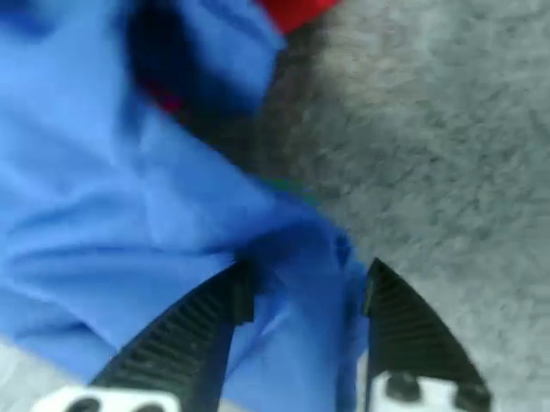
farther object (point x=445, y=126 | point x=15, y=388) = point x=15, y=388
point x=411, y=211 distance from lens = 13.4 cm
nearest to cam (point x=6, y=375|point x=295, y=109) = point x=295, y=109
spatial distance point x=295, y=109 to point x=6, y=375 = 17.9 cm
